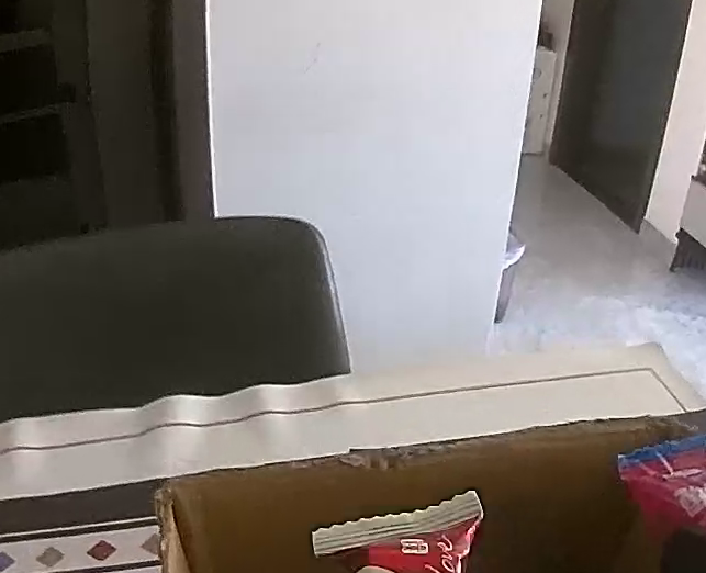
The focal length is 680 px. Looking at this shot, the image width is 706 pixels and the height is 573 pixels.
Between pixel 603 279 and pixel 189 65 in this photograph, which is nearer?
pixel 189 65

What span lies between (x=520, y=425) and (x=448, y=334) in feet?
3.313

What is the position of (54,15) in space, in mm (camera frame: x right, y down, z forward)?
(-618, -603, 1251)

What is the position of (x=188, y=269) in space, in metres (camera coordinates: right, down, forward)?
(-0.134, -0.018, 0.546)

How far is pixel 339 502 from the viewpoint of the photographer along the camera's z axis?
258mm

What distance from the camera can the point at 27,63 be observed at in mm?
2634

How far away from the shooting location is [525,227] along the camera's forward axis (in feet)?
8.771

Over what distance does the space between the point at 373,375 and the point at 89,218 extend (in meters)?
1.151

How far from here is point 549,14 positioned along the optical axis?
3.286 metres

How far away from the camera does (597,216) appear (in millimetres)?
2844

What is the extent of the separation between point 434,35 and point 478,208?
0.376m

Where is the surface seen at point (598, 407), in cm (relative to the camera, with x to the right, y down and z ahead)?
(20.2, 9.5, 52.4)

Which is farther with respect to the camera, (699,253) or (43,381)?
(699,253)

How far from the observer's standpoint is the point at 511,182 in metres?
1.350

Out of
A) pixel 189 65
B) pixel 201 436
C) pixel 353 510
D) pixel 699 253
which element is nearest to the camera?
pixel 353 510

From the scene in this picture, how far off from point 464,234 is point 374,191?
220 millimetres

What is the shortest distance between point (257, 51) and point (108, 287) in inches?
28.23

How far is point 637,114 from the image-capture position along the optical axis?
2.901 m

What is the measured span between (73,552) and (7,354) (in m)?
0.200

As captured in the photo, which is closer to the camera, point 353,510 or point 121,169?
point 353,510

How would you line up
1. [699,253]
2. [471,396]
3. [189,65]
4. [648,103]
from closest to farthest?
[471,396], [189,65], [699,253], [648,103]

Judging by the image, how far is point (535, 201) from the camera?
294.5 centimetres

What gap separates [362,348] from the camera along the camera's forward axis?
1475 millimetres
